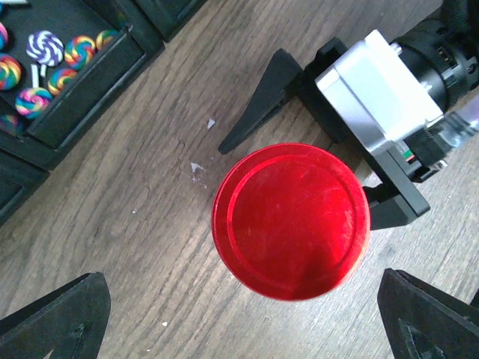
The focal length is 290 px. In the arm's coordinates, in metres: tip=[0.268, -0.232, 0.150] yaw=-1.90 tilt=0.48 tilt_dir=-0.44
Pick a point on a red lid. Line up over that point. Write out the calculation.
Red lid: pixel (290, 218)
Spot straight below the gripper: (241, 271)
Error right in the picture ≈ 0.020 m
Error up in the picture ≈ 0.021 m
Picture right, in the arm's axes = (cos(yaw), sin(yaw)) = (cos(-1.90), sin(-1.90)) = (-0.323, -0.946)
Picture up, in the arm's axes = (-sin(yaw), cos(yaw)) = (0.946, -0.323)
Move = error right × picture right + error up × picture up = 0.020 × (-0.323, -0.946) + 0.021 × (0.946, -0.323) = (0.013, -0.026) m
New position = tip + move = (0.268, -0.232) + (0.013, -0.026) = (0.281, -0.258) m
Distance to move = √(0.013² + (-0.026)²) = 0.029 m
Already lined up (within 0.02 m)? 0.029 ≥ 0.02, so no
